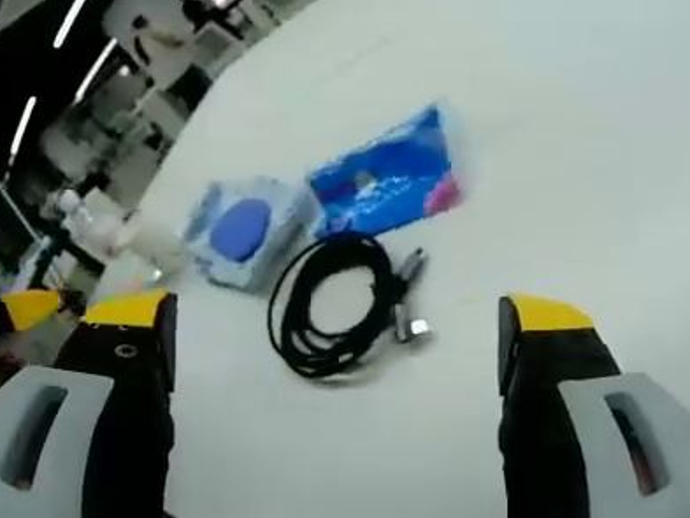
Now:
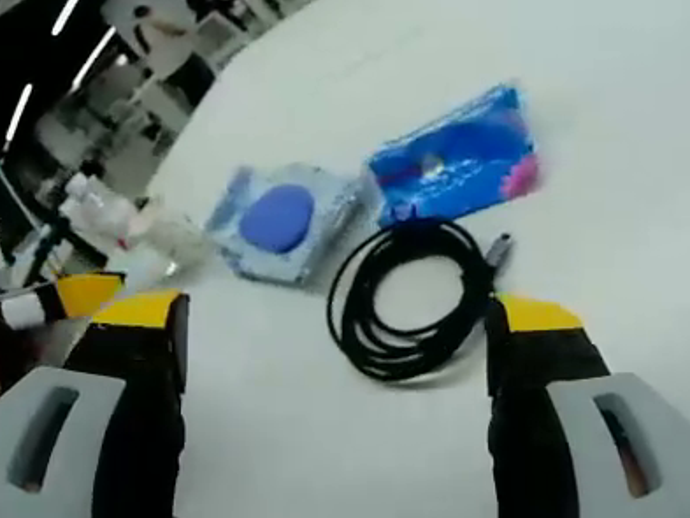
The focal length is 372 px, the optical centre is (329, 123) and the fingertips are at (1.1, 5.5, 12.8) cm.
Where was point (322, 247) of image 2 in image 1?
[272, 256]
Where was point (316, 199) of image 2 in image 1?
[273, 210]
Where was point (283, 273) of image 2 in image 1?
[240, 280]
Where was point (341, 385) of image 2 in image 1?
[278, 384]
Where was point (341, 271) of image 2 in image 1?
[282, 279]
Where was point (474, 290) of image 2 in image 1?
[382, 301]
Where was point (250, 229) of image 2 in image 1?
[218, 239]
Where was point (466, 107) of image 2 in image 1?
[396, 128]
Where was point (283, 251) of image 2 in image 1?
[242, 260]
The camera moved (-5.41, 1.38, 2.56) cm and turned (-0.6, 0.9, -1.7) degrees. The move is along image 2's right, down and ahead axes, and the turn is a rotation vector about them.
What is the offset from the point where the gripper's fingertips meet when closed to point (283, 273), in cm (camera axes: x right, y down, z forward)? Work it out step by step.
In image 1: (240, 280)
Lens distortion: too large to triangulate
Estimated depth ≈ 29.6 cm
Right of the camera ≈ -3.9 cm
Down from the camera ≈ 12.7 cm
Offset = (right, down, depth) − fingertips = (-3.9, 12.7, 29.6) − (1.1, 5.5, 12.8) = (-5.0, 7.2, 16.8) cm
Between the fingers? no
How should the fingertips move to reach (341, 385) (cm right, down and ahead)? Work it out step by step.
In image 1: (278, 384)
Lens distortion: too large to triangulate
Estimated depth ≈ 19.5 cm
Right of the camera ≈ 0.8 cm
Down from the camera ≈ 16.8 cm
Offset = (right, down, depth) − fingertips = (0.8, 16.8, 19.5) − (1.1, 5.5, 12.8) = (-0.3, 11.3, 6.7) cm
Between the fingers? no
